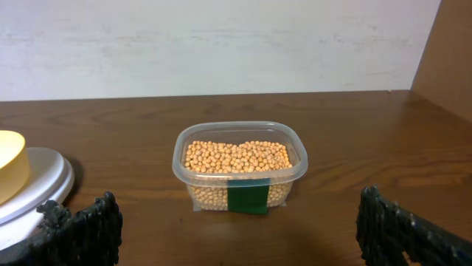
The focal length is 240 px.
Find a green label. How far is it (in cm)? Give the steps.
Pixel: (246, 196)
Edges: (228, 196), (267, 196)
Size in the image = 267 - 228 = 39 px
Real size: about 4.5 cm
Distance = focal length * real size / size in the image = 240 * 4.5 / 39 = 27.7 cm
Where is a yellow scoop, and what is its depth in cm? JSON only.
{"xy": [13, 155], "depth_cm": 26.1}
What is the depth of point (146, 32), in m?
0.527
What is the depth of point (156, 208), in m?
0.306
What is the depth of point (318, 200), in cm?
31.6
